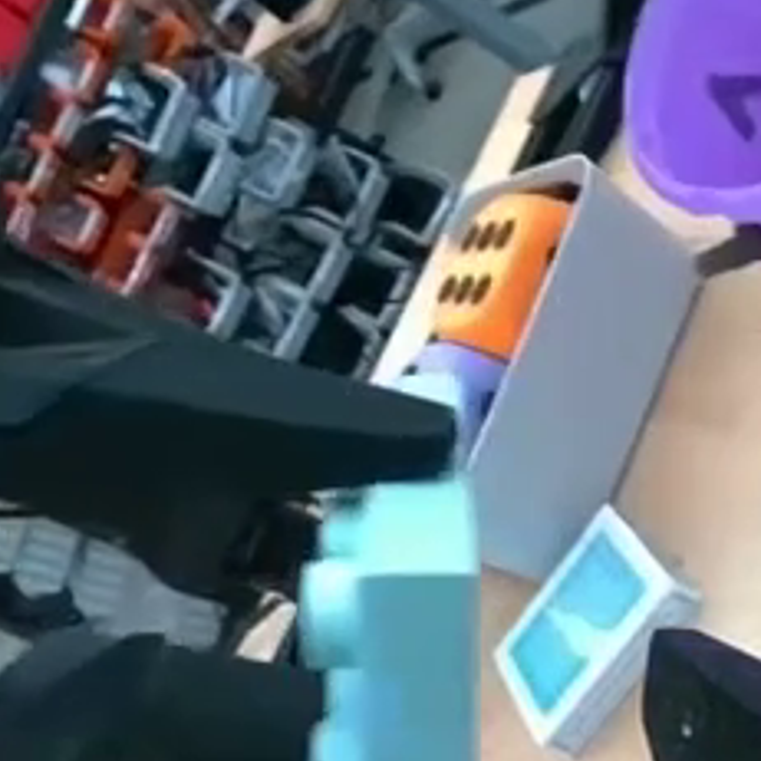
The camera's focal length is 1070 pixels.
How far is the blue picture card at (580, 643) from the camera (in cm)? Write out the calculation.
Actual size ≈ 9.1 cm
Endpoints: (521, 717), (651, 555)
Apparent size = sqrt((651 - 521)^2 + (717 - 555)^2) = 208 px
Distance from the camera = focal length * actual size / apparent size = 1070 * 9.1 / 208 = 46.8 cm
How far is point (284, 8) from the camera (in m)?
2.195
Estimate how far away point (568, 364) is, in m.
0.482
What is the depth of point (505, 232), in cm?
53.1
